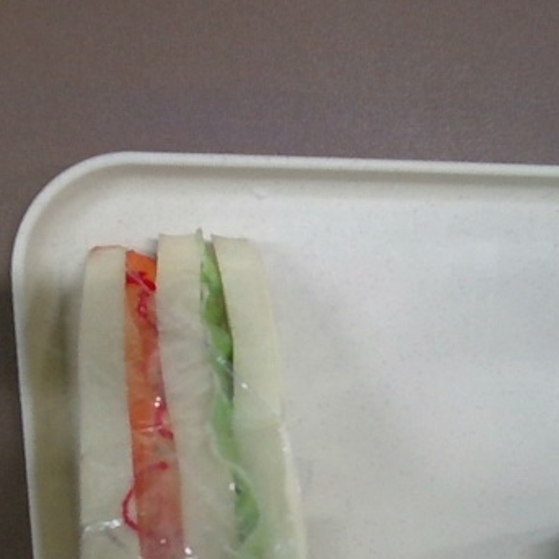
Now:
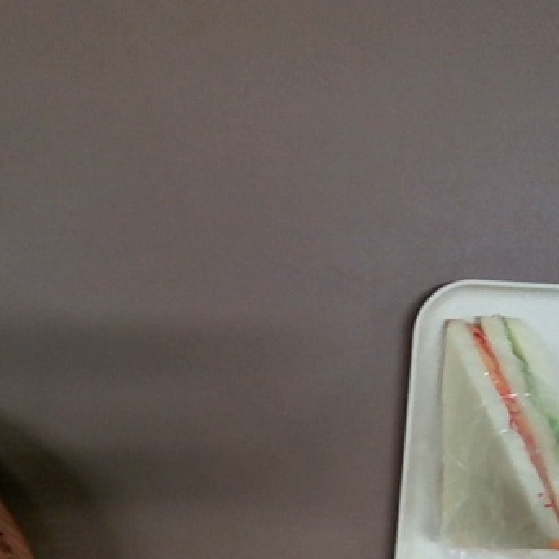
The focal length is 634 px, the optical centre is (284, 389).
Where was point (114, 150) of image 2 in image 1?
out of view
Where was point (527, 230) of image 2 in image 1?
[250, 48]
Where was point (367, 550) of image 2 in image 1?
out of view
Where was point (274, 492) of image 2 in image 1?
out of view
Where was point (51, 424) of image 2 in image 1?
out of view
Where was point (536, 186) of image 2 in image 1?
out of view
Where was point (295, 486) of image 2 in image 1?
out of view
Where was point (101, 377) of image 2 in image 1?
out of view
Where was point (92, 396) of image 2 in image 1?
out of view
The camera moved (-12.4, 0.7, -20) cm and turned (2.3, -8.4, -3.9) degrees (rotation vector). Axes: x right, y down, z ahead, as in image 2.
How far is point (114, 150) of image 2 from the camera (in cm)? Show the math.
In image 1: out of view, so can't triangulate
Estimated depth ≈ 38.4 cm
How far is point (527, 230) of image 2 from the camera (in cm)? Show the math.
In image 1: (250, 48)
Lens distortion: small
Corrected for the turn = (250, 48) rotated by (-2.3, 8.4, 3.9) degrees = (365, 80)
Parallax in x = 365 - 527 = -162 px
Pixels from centre = 365 - 284 = 81 px
Depth = (focal length × move right - pixels from centre × move ahead) / parallax = (634 × (-12.4) - 81 × (-20)) / (-162) = (-7861.6 - (-1620)) / (-162) = -6241.6 / (-162) = 38.5 cm
